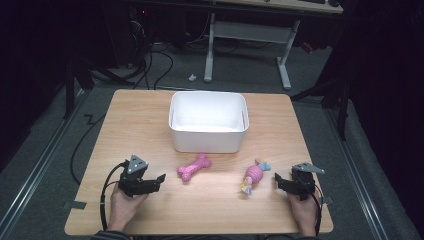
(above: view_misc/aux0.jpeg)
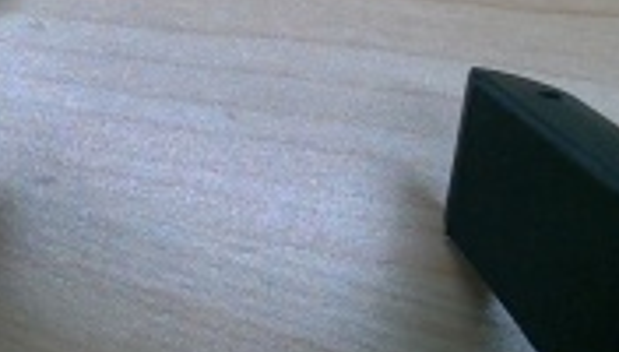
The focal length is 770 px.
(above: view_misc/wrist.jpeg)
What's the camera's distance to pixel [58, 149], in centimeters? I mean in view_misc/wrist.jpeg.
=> 10 cm
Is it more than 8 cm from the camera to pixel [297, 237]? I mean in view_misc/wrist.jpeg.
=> yes
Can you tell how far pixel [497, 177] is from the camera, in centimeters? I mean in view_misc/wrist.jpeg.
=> 9 cm
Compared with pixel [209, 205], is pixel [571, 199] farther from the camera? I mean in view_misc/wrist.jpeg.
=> no
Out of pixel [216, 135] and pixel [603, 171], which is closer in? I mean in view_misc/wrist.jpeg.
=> pixel [603, 171]
